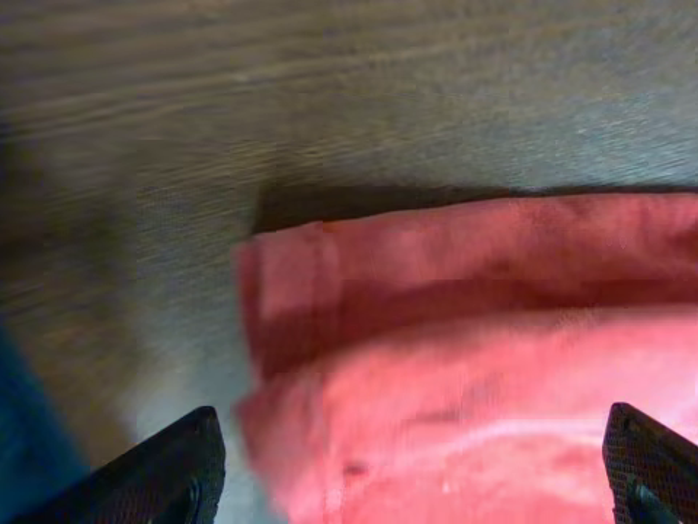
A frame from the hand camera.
(1) Give me the fingertip distance to the red cloth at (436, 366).
Solution: around 4 cm
